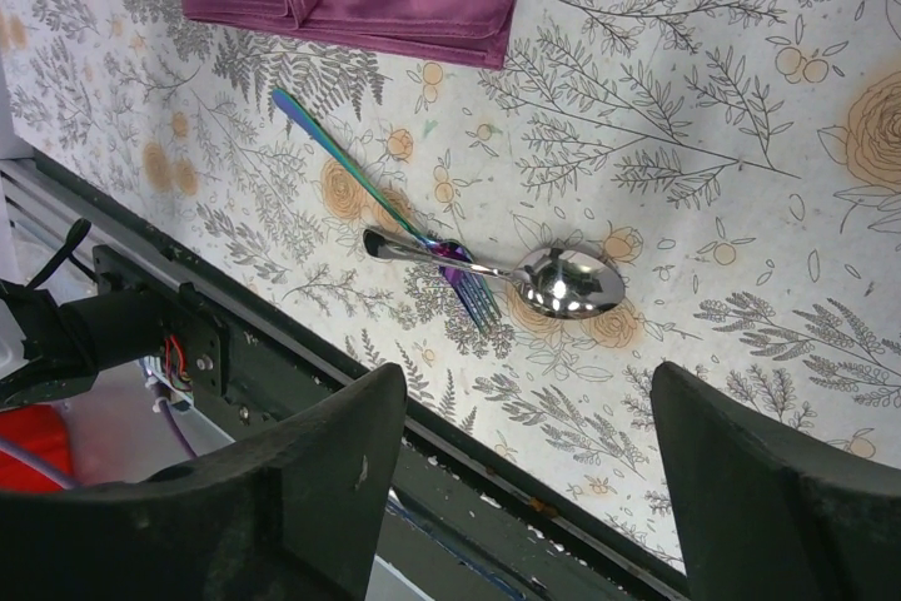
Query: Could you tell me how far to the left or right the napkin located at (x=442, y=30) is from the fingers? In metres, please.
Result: left by 0.043
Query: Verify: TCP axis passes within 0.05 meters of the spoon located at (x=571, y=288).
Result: no
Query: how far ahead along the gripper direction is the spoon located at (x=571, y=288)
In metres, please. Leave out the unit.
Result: 0.095
